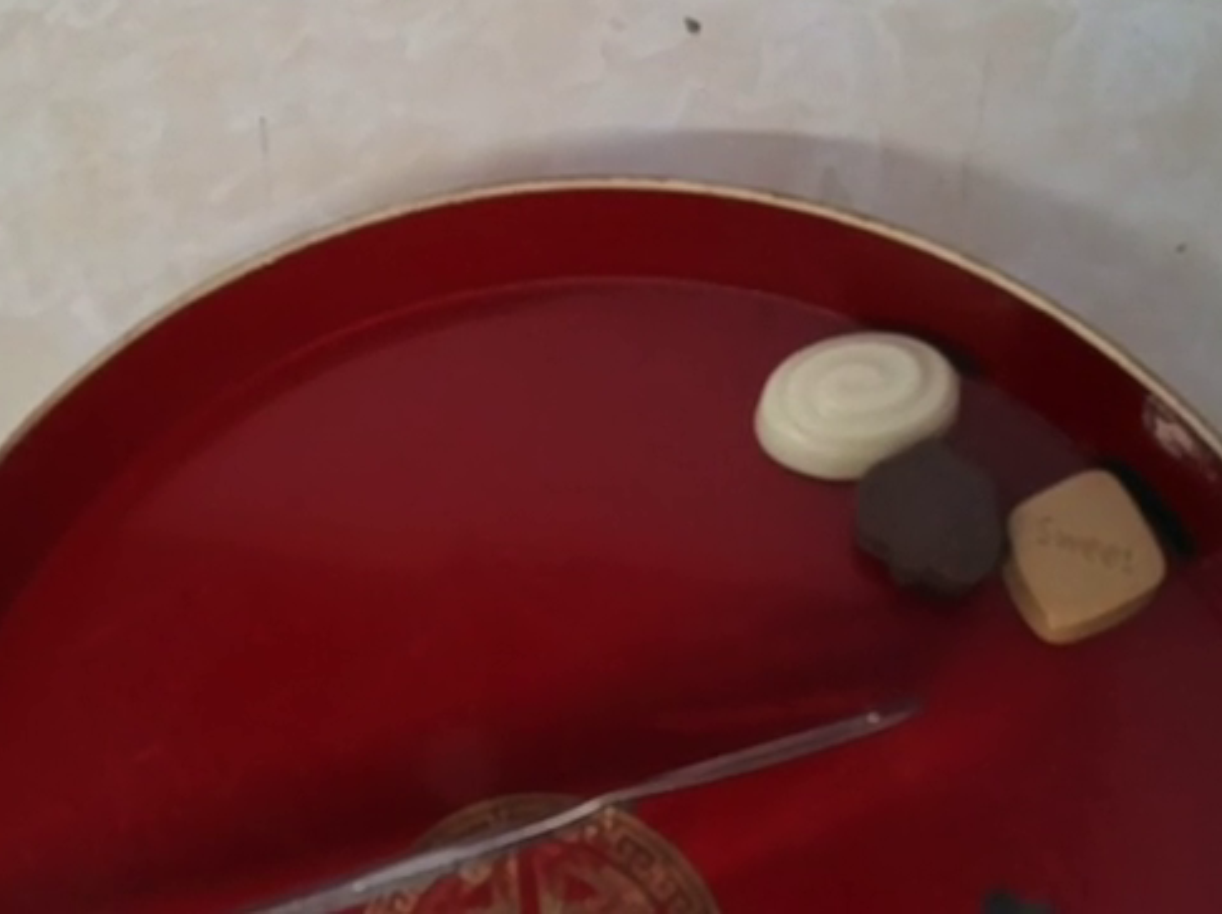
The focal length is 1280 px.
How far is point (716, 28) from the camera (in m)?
0.30
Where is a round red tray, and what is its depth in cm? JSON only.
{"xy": [414, 542], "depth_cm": 25.6}
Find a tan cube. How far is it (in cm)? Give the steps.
Location: (1087, 562)
Edge pixels: (1046, 492), (1112, 625)
Apparent span = sqrt((1112 - 1046)**2 + (625 - 492)**2) = 148 px
True span ~ 2.6 cm
Distance from the camera = focal length * true span / apparent span = 1280 * 2.6 / 148 = 22.5 cm
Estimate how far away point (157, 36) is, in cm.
33.7
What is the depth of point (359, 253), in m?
0.27
